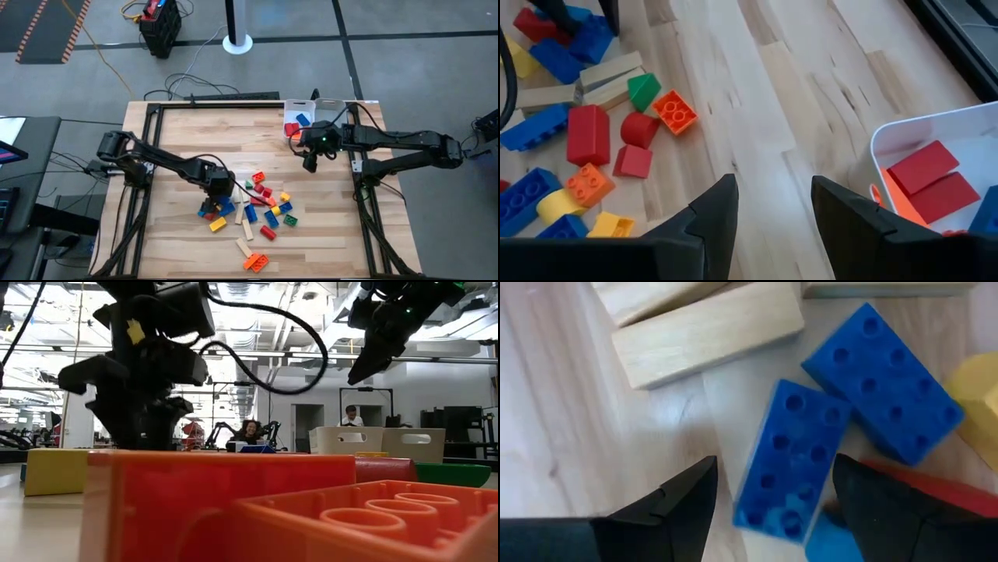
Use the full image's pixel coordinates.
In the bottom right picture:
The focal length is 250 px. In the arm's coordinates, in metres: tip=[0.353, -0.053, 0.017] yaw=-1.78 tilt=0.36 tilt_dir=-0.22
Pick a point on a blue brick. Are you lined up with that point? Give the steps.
Blue brick: at (792, 457)
Spot straight below the gripper: (774, 468)
Gap right in the image ≈ 0.006 m
Gap up in the image ≈ 0.006 m
Image right, in the arm's axes = (cos(yaw), sin(yaw)) = (cos(-1.78), sin(-1.78)) = (-0.208, -0.978)
Image up, in the arm's axes = (-sin(yaw), cos(yaw)) = (0.978, -0.208)
Move = gap right * image right + gap up * image up = 0.006 * (-0.208, -0.978) + 0.006 * (0.978, -0.208) = (0.005, -0.007) m
New position = tip + move = (0.353, -0.053) + (0.005, -0.007) = (0.358, -0.060) m
Length of the move = sqrt(0.005^2 + (-0.007)^2) = 0.009 m
Lined up (within 0.02 m)? 0.009 < 0.02, so yes
